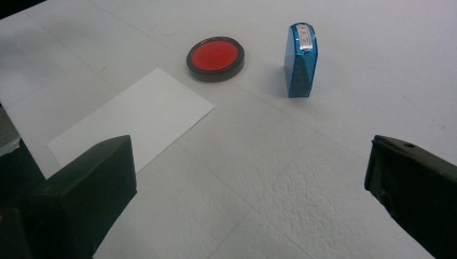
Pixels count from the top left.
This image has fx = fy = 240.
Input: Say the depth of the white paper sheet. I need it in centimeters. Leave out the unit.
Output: 25.5
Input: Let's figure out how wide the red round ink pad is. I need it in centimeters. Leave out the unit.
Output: 6.7
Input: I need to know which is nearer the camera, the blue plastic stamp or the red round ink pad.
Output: blue plastic stamp
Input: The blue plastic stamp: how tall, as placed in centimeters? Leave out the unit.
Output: 5.6
